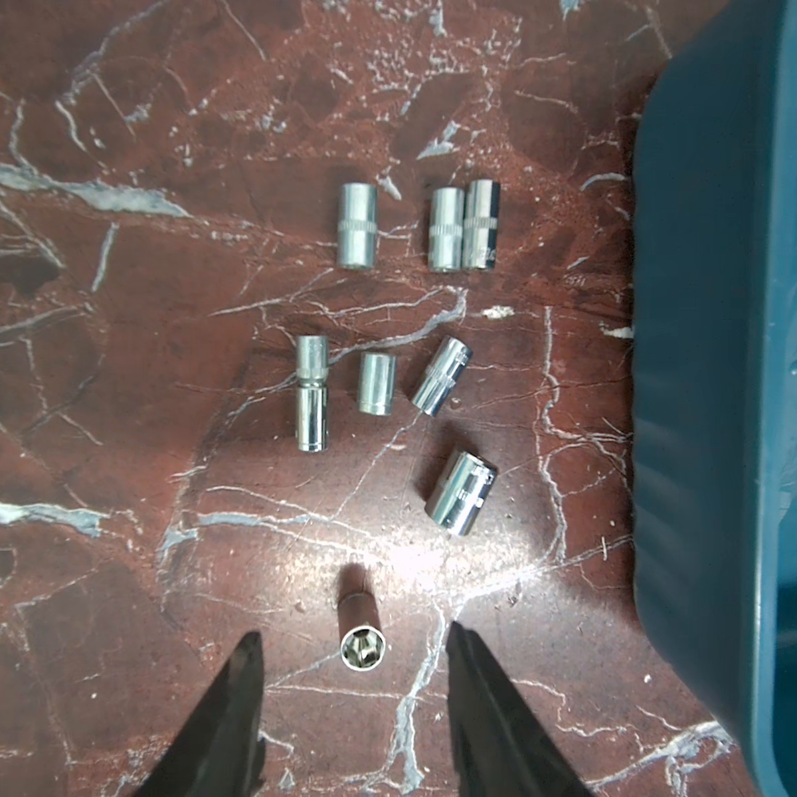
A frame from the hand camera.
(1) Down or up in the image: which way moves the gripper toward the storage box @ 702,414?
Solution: up
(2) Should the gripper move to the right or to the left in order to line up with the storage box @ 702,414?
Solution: right
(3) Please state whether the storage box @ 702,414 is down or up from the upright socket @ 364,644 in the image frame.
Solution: up
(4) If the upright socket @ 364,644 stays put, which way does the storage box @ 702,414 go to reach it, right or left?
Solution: left
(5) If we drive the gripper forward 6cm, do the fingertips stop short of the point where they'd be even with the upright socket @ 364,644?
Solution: no
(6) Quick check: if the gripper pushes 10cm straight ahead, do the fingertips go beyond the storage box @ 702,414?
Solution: yes
